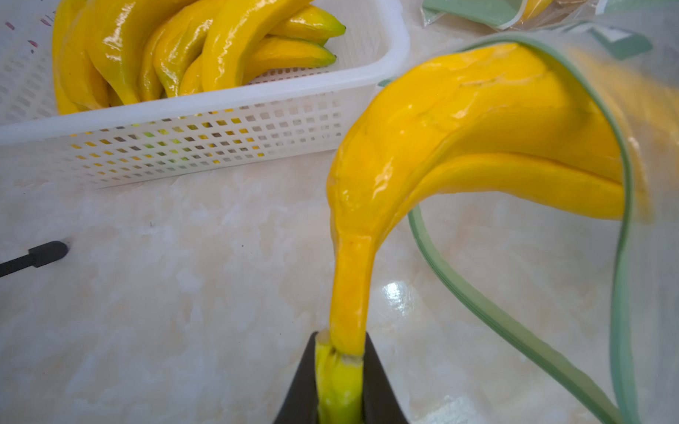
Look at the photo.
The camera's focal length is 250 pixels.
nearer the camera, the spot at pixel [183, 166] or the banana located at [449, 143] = The banana located at [449, 143]
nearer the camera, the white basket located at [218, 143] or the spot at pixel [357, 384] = The spot at pixel [357, 384]
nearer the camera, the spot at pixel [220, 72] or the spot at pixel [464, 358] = The spot at pixel [464, 358]
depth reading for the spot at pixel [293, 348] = 18.4 centimeters
